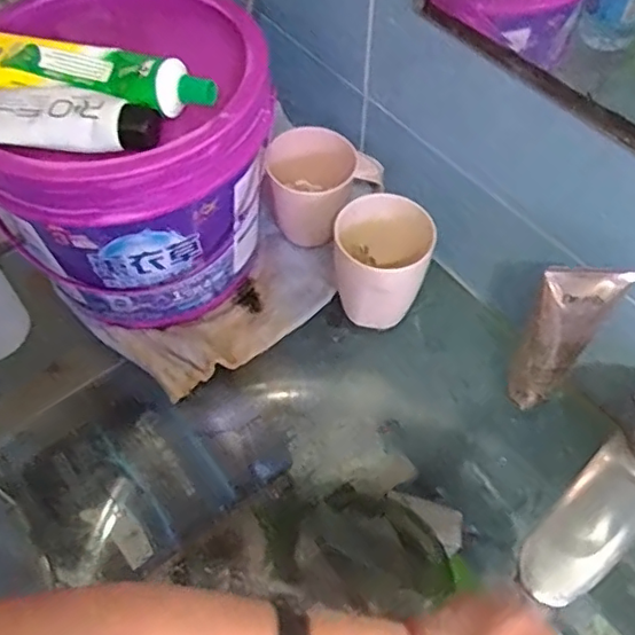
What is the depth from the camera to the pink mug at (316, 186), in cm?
59.6
